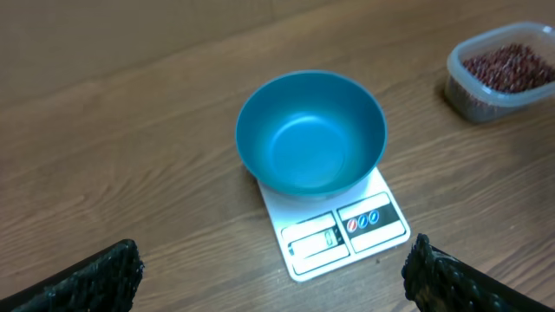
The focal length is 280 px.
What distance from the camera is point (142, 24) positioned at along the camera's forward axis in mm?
501

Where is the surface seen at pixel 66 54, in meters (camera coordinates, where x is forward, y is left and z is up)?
(0.495, 0.376, 0.182)

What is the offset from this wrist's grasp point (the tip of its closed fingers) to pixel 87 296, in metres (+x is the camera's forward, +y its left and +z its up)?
(-0.024, 0.048, -0.002)

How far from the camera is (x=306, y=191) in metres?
0.345

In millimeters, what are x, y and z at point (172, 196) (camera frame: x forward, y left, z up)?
(402, 152, -57)

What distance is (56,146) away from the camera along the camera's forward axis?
0.467 metres

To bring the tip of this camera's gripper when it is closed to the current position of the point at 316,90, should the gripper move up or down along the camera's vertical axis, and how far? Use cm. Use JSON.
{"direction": "up", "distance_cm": 12.1}

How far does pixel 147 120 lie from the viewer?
47.9 centimetres

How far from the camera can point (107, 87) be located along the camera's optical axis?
0.529 metres

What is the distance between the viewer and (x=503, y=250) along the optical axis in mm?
329

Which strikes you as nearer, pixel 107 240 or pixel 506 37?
pixel 107 240

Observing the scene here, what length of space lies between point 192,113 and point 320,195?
0.964ft

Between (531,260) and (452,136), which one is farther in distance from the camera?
(452,136)

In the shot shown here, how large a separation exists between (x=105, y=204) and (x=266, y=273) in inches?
10.07

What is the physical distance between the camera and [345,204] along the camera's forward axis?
13.85 inches

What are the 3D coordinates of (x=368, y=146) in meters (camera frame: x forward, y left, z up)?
(0.337, -0.108, 0.011)

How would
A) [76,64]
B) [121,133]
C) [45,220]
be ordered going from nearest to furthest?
[45,220], [121,133], [76,64]

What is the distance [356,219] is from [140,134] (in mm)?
362

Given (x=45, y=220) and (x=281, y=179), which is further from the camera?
(x=45, y=220)

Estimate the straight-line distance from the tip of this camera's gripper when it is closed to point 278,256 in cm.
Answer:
26.8

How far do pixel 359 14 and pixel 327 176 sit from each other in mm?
394

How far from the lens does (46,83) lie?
52.1 cm

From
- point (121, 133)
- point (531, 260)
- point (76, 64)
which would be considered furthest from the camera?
point (76, 64)

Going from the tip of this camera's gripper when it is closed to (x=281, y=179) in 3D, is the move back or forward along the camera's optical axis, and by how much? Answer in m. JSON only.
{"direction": "forward", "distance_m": 0.263}

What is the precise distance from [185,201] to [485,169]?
416 millimetres

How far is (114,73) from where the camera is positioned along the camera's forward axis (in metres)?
0.547

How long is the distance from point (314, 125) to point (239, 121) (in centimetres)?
11.3
